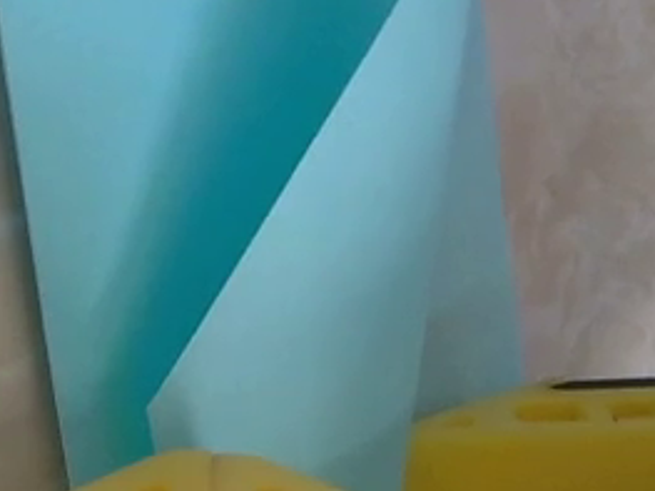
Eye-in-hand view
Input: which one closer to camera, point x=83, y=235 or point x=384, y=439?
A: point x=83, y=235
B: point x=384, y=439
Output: A
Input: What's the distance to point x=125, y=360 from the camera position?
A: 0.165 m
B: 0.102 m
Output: B
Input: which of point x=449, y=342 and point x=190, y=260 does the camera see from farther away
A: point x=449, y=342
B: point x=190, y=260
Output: A
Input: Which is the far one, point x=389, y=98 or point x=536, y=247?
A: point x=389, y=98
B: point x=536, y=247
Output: B
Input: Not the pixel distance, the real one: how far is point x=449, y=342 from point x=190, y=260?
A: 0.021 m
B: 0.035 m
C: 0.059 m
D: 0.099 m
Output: C
